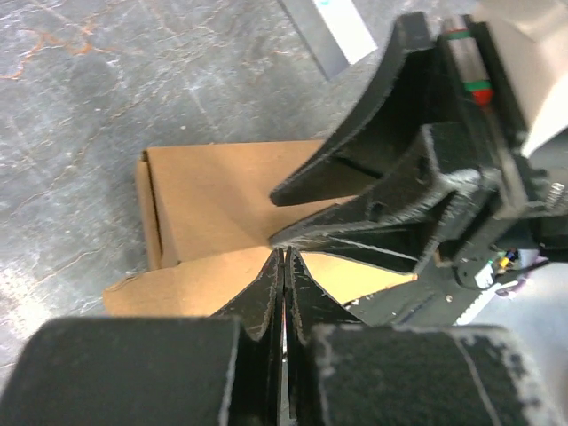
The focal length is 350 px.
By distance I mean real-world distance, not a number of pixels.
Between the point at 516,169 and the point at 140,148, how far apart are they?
0.252 m

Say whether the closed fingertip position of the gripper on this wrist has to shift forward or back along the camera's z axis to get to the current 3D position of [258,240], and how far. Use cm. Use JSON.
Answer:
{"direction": "forward", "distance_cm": 5.1}

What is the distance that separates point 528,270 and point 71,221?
0.570 metres

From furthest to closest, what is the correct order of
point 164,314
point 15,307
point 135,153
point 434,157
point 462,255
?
1. point 135,153
2. point 15,307
3. point 164,314
4. point 462,255
5. point 434,157

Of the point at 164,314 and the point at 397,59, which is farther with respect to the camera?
the point at 164,314

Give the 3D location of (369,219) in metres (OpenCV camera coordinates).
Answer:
(0.032, 0.002, 0.140)

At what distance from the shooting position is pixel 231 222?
204 mm

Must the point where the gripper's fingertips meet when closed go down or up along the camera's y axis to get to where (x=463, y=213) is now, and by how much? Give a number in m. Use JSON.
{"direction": "up", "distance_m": 0.020}

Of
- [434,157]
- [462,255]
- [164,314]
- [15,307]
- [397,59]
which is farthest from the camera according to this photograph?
[15,307]

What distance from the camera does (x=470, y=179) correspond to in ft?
0.326

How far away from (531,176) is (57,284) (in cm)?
27.6

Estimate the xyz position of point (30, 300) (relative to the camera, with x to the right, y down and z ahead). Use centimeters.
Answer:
(-17.4, 5.8, 23.1)

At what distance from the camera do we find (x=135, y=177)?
0.267 meters

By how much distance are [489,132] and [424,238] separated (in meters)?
0.058

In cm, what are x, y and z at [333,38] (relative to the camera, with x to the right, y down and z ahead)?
(4.1, -16.4, 32.4)

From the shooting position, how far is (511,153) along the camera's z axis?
0.103 meters

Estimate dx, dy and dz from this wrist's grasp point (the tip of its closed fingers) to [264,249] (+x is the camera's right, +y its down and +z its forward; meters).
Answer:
(-0.012, 0.001, 0.051)

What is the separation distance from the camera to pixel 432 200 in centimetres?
11.1

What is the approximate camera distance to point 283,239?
18.7 centimetres

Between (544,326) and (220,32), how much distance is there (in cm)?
61.0

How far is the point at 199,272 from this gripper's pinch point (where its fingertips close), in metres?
0.057

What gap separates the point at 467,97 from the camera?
0.107 meters

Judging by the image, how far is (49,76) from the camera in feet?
0.799

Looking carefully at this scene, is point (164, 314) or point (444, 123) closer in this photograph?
point (444, 123)

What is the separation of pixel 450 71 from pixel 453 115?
0.014m

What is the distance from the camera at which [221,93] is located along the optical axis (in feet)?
1.000

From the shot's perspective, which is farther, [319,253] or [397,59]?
[319,253]
